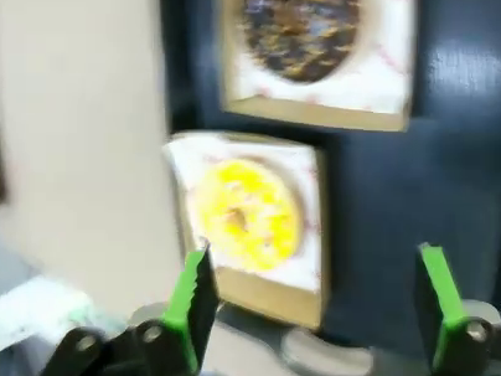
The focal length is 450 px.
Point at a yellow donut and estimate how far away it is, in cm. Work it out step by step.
Position in the image: (247, 214)
Edge pixels: (201, 182), (297, 244)
Size in the image = sqrt((297 - 201)^2 + (244 - 182)^2) = 114 px
Physical size: about 8.9 cm
Depth = focal length * physical size / size in the image = 450 * 8.9 / 114 = 35.1 cm
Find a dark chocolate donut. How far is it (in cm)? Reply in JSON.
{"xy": [299, 9], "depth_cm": 27.4}
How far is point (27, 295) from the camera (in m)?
0.822
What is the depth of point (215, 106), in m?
0.367
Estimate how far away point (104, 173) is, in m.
0.487
